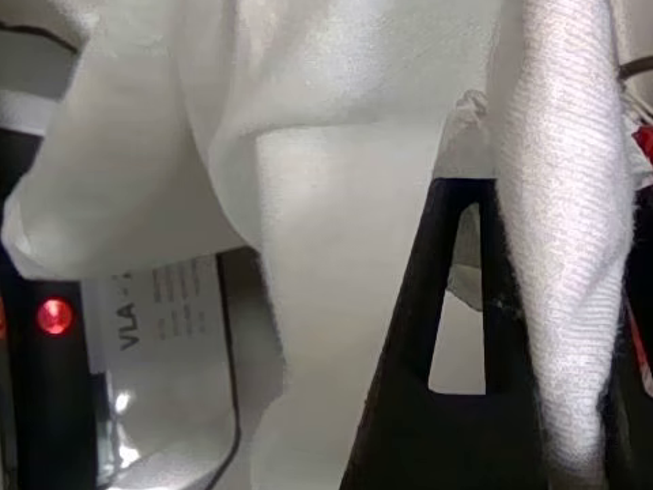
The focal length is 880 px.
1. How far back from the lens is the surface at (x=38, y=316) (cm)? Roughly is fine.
Somewhere near 61 cm.
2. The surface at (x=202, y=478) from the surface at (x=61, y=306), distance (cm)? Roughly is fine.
About 15 cm apart.
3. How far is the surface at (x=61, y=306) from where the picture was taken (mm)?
Approximately 619 mm.
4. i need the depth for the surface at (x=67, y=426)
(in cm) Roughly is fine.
60 cm, roughly.
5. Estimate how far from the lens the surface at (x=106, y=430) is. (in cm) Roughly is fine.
61 cm from the camera.
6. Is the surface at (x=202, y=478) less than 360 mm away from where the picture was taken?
nope
